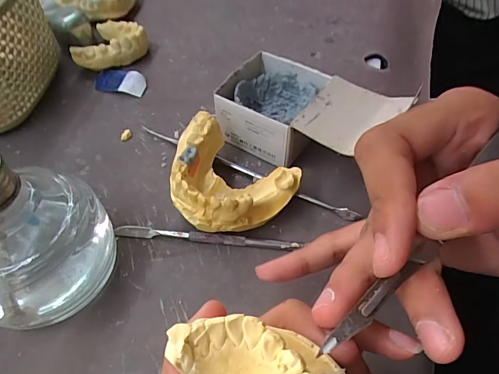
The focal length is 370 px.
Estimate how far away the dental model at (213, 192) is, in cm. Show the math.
Endpoints: (179, 137), (287, 204)
Actual span ≈ 7.0 cm
Span in the image = √((287 - 179)² + (204 - 137)²) = 127 px
Depth = focal length · actual span / span in the image = 370 · 7.0 / 127 = 20.4 cm
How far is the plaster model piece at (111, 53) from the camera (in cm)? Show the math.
Endpoints: (70, 52), (147, 37)
Actual span ≈ 6.3 cm
Span in the image = √((147 - 70)² + (52 - 37)²) = 78 px
Depth = focal length · actual span / span in the image = 370 · 6.3 / 78 = 29.9 cm
